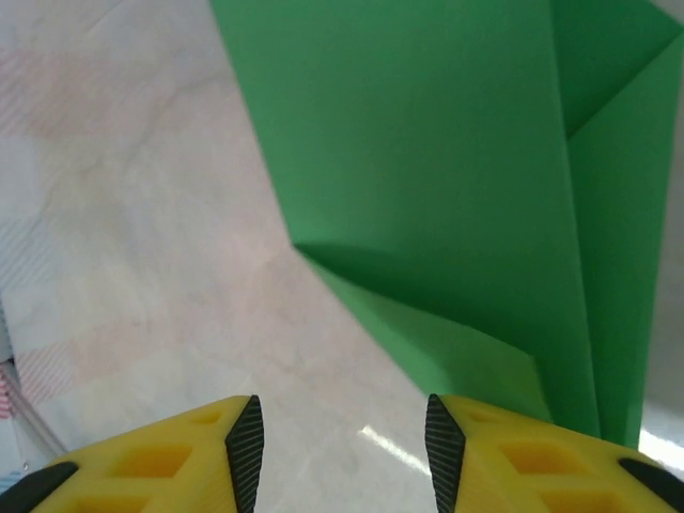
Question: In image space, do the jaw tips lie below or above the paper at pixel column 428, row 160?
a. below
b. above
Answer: a. below

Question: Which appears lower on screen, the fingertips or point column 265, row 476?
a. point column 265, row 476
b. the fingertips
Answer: a. point column 265, row 476

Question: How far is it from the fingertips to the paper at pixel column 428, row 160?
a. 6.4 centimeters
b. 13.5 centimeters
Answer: a. 6.4 centimeters

